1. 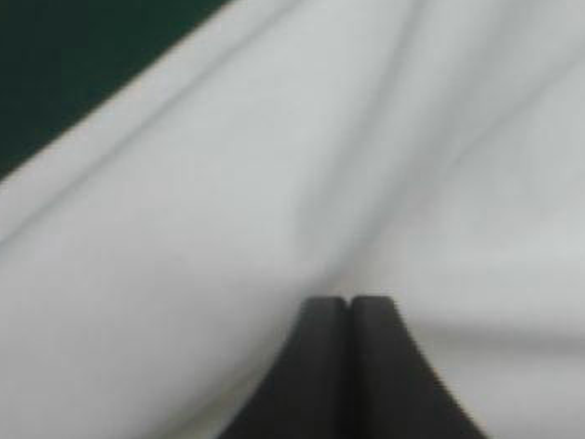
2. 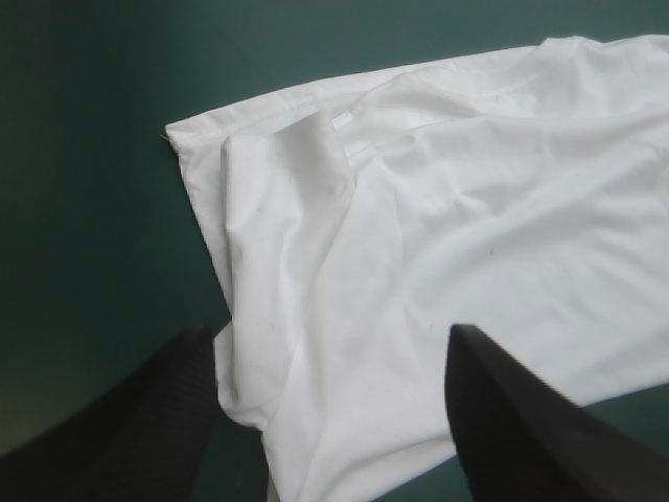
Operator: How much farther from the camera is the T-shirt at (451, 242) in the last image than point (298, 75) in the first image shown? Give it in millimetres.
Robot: 243
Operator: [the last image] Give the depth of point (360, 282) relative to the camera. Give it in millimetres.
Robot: 382
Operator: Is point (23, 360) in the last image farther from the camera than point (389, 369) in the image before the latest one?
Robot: Yes.
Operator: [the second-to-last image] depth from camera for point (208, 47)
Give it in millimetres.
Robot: 167
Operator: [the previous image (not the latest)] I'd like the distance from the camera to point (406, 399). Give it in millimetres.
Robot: 89
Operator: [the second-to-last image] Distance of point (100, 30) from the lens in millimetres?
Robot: 175
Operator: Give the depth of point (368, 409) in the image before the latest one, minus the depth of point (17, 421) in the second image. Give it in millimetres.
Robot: -242
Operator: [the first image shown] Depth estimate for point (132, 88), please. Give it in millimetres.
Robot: 172
